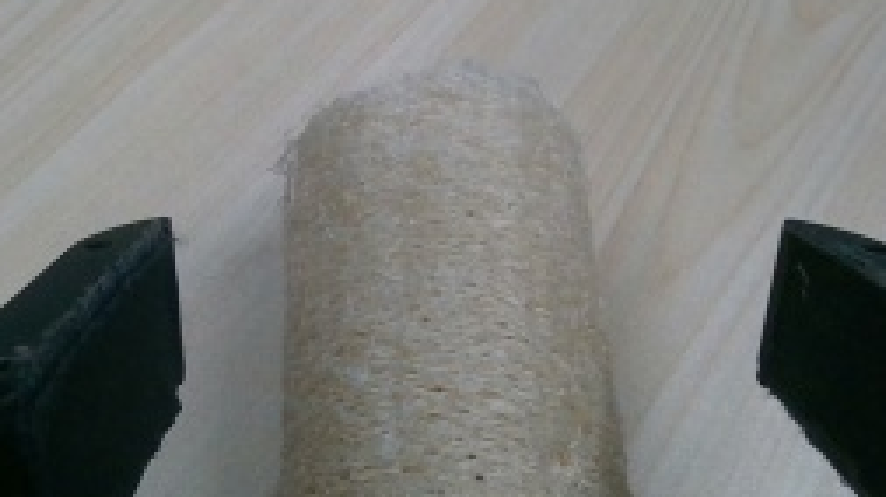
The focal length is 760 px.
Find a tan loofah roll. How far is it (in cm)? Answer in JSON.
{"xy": [453, 484], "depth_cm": 8.6}
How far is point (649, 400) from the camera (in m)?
0.141
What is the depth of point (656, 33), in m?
0.184
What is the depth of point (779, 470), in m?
0.136
